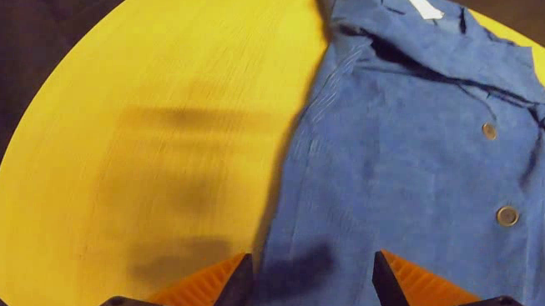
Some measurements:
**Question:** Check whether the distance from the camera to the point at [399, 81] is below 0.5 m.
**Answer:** yes

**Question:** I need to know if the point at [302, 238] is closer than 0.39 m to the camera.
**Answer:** yes

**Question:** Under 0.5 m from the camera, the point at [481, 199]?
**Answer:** yes

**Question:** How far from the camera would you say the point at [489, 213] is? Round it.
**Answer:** Its depth is about 0.18 m.

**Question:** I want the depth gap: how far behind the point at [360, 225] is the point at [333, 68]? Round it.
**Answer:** 0.07 m behind.

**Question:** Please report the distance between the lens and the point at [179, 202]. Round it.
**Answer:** Estimated at 0.21 m.

